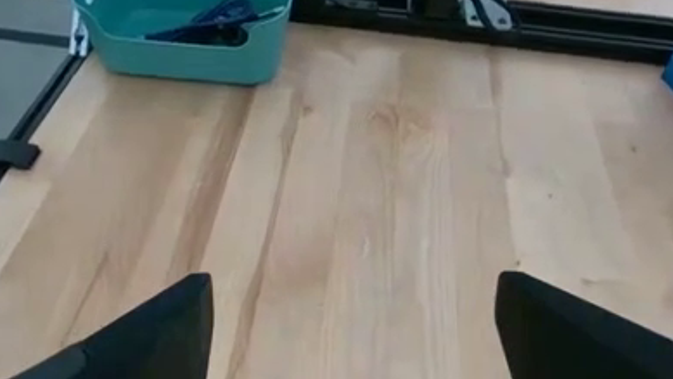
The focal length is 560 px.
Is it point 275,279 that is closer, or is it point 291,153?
point 275,279

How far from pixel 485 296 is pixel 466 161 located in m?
0.135

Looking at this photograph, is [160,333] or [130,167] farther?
[130,167]

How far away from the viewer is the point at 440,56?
1.952 feet

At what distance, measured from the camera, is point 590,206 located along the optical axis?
46.5cm

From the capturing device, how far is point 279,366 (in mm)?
347

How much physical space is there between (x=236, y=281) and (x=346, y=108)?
21.2cm

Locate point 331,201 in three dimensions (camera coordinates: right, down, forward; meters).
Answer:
(-0.005, 0.010, 0.444)

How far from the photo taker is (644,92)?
579mm

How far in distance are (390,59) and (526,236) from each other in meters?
0.240

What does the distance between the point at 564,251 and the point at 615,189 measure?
0.299 ft

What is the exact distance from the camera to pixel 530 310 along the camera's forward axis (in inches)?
3.69

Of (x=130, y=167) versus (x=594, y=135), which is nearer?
(x=130, y=167)

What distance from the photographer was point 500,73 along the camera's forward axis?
22.90 inches

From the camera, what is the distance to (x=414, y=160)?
0.485 m

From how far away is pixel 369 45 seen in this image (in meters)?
0.597

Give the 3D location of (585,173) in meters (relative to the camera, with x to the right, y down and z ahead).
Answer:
(0.211, -0.013, 0.492)

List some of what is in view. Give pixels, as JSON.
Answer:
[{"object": "blue-purple cable", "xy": [203, 18]}]
